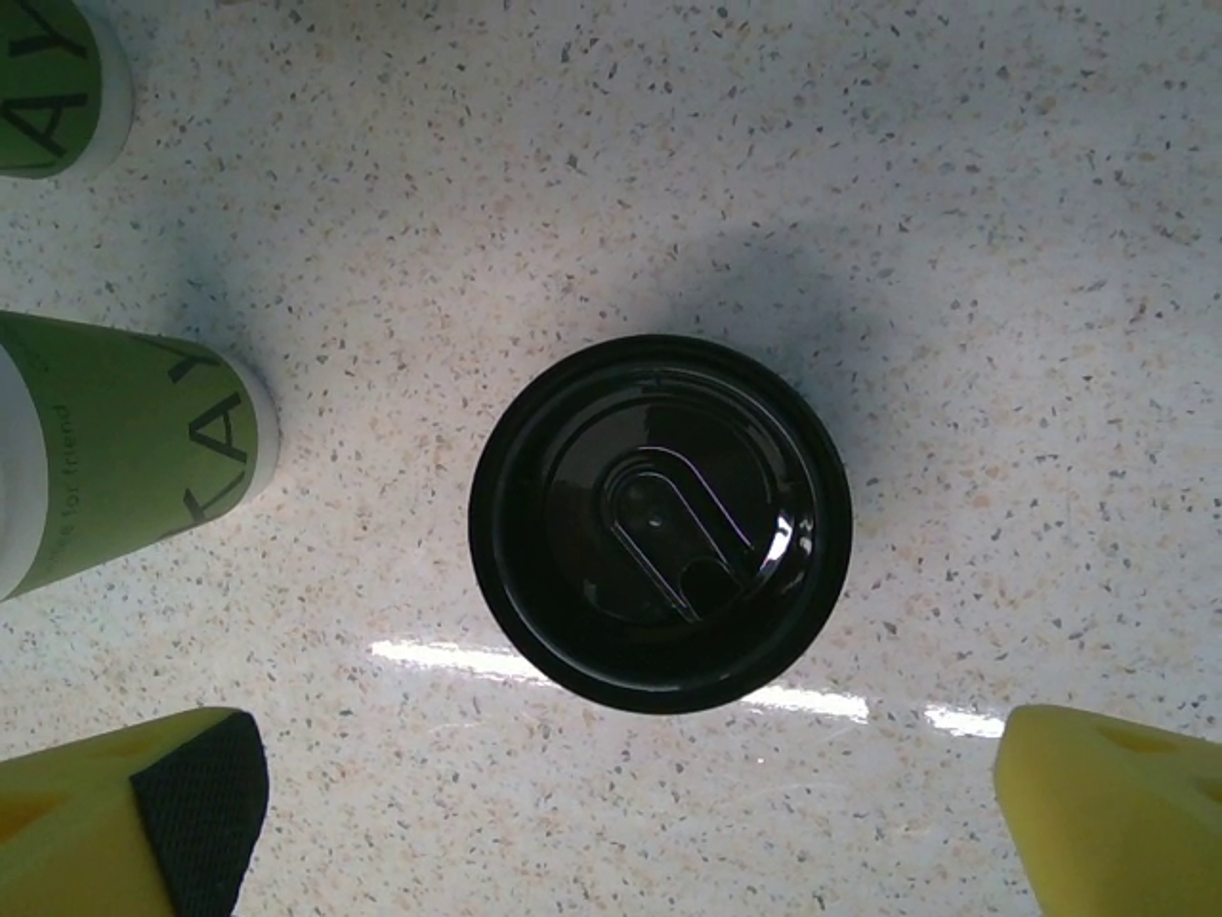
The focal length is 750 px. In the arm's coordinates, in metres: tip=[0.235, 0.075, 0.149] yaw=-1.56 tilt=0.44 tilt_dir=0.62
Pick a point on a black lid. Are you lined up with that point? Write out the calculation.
Black lid: at (663, 516)
Where the gripper would land: (725, 565)
Error right in the picture ~ -0.016 m
Error up in the picture ~ 0.012 m
Picture right, in the arm's axes = (cos(yaw), sin(yaw)) = (cos(-1.56), sin(-1.56)) = (0.011, -1.000)
Picture up, in the arm's axes = (-sin(yaw), cos(yaw)) = (1.000, 0.011)
Move = error right * picture right + error up * picture up = -0.016 * (0.011, -1.000) + 0.012 * (1.000, 0.011) = (0.012, 0.016) m
New position = tip + move = (0.235, 0.075) + (0.012, 0.016) = (0.247, 0.091) m
Length of the move = sqrt(0.012**2 + 0.016**2) = 0.02000 m
Lined up (within 0.02 m)? 0.02000 >= 0.02, so no
